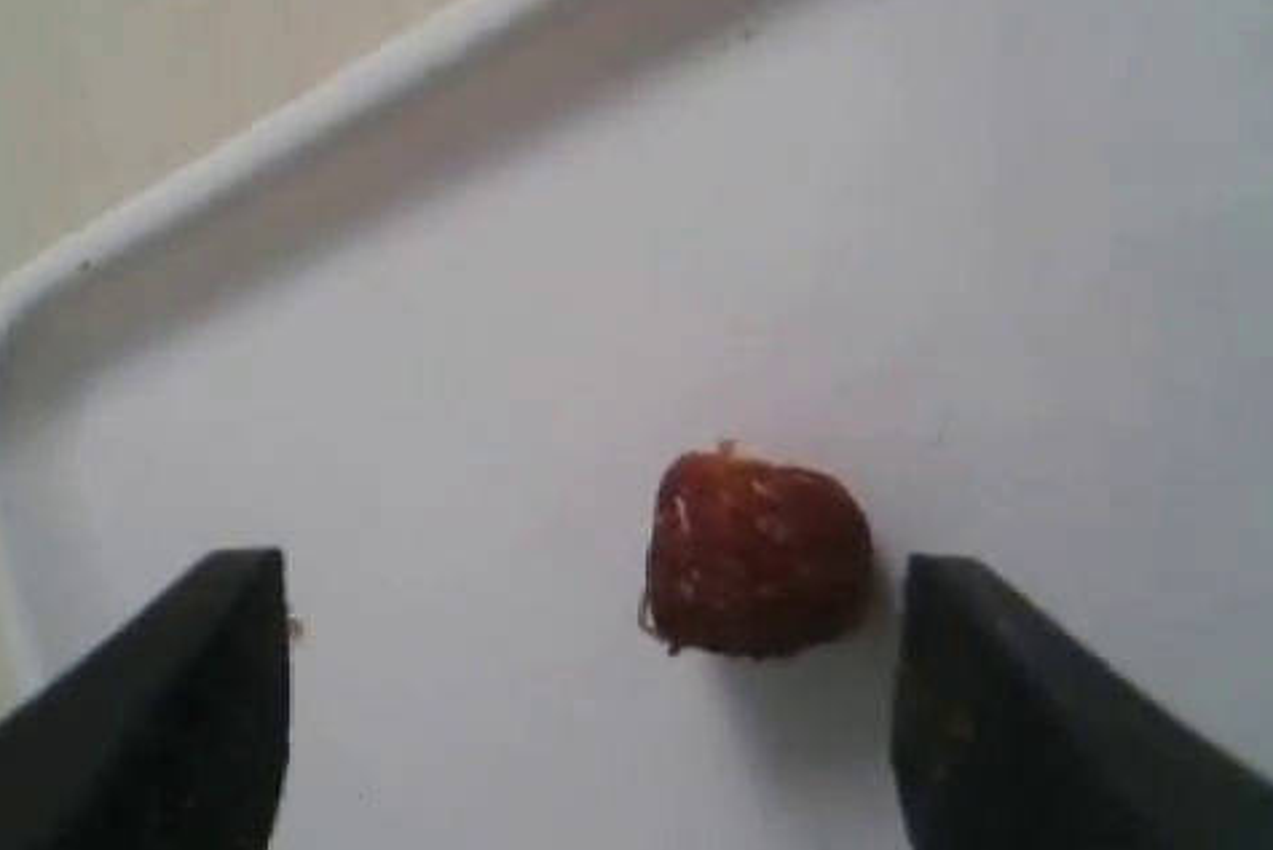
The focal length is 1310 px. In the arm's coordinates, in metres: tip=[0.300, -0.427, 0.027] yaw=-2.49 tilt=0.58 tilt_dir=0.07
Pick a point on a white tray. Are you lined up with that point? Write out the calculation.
White tray: pixel (974, 148)
Going straight down, the gripper lands at: (722, 578)
Gap right in the image ≈ 0.022 m
Gap up in the image ≈ 0.046 m
Image right, in the arm's axes = (cos(yaw), sin(yaw)) = (cos(-2.49), sin(-2.49)) = (-0.795, -0.606)
Image up, in the arm's axes = (-sin(yaw), cos(yaw)) = (0.606, -0.795)
Move = gap right × image right + gap up × image up = 0.022 × (-0.795, -0.606) + 0.046 × (0.606, -0.795) = (0.010, -0.050) m
Goal = tip + move = (0.300, -0.427) + (0.010, -0.050) = (0.310, -0.477) m
Length of the move = √(0.010² + (-0.050)²) = 0.051 m
Lined up (within 0.02 m)? 0.051 ≥ 0.02, so no
